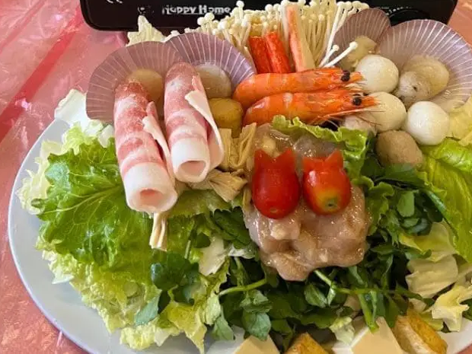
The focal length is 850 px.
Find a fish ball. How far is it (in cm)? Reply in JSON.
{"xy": [422, 80], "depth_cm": 64.2}
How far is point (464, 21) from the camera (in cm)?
87.1
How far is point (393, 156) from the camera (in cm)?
61.0
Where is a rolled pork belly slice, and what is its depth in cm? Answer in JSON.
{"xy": [141, 151], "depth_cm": 56.2}
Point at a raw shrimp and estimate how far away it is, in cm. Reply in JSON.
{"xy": [309, 106], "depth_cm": 62.3}
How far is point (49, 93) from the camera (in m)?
0.778
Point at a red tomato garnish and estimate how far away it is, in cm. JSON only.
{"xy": [275, 184], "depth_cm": 56.4}
